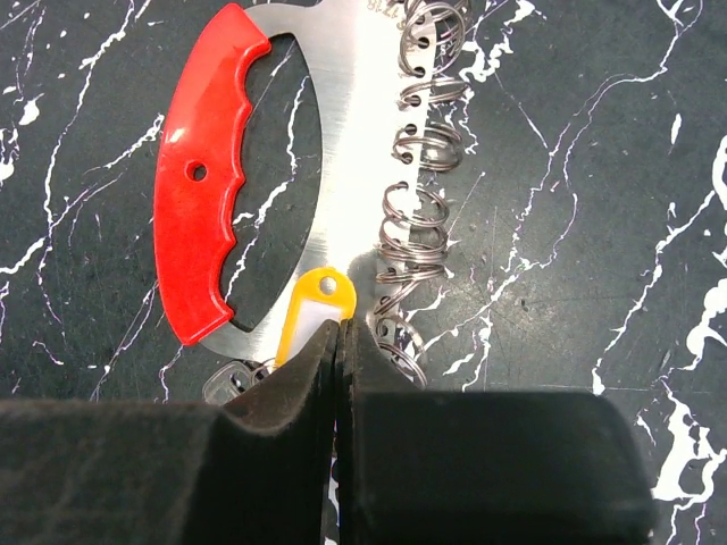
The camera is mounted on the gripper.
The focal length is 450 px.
What is the depth value of the yellow key tag at (309, 312), in cm?
15.1
How far from the spot at (444, 333) is the silvery plate at (342, 114), in cm?
8.4
Can you measure the yellow key tag at (309, 312) to the red grip at (206, 170), in cm?
6.0
Not the pixel distance, the real one: how far is the spot at (673, 145) from the spot at (2, 319), in cm?
24.5
